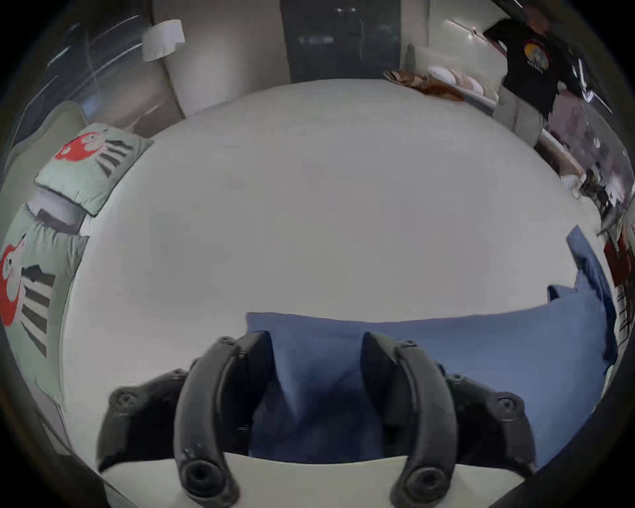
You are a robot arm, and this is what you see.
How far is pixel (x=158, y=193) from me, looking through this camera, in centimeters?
Approximately 23.2 cm
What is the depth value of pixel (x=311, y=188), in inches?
Approximately 7.3 in
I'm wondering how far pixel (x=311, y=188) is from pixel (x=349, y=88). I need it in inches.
Approximately 22.8 in
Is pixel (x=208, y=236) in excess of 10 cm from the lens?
Yes
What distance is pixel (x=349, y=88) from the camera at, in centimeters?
Approximately 47.2 cm
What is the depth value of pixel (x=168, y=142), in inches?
Approximately 16.1 in
